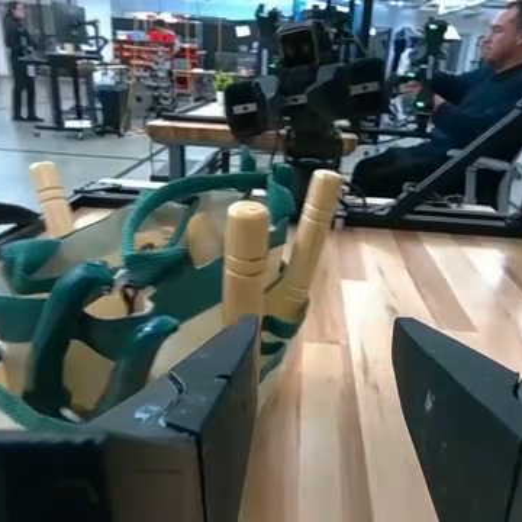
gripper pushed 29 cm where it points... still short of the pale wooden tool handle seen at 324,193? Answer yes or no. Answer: no
